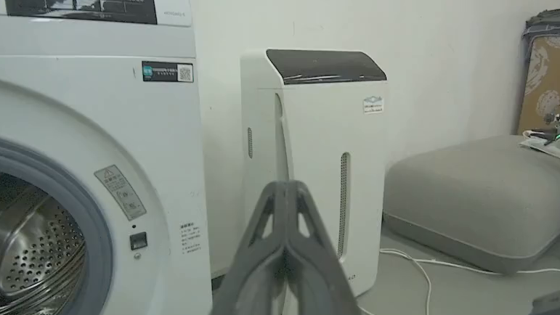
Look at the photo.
Which is closer: the point at (212, 44), the point at (116, 211)?
Answer: Of the point at (212, 44) and the point at (116, 211), nearest the camera position is the point at (116, 211).
Which is closer: the point at (545, 160), the point at (177, 193)?
Answer: Of the point at (545, 160) and the point at (177, 193), nearest the camera position is the point at (177, 193).
Which is closer: the point at (449, 189), the point at (400, 135)?
Answer: Of the point at (449, 189) and the point at (400, 135), nearest the camera position is the point at (449, 189).
I need to know: is the point at (534, 156) over 0.9 meters from the camera? Return a boolean.
Answer: True
Tell me the distance between the point at (449, 189) and the point at (400, 135).
Answer: The distance separating the point at (449, 189) and the point at (400, 135) is roughly 0.39 meters.
Next, the distance between the point at (177, 193) and the point at (212, 44).
Answer: A straight line from the point at (177, 193) to the point at (212, 44) would be 0.65 meters long.
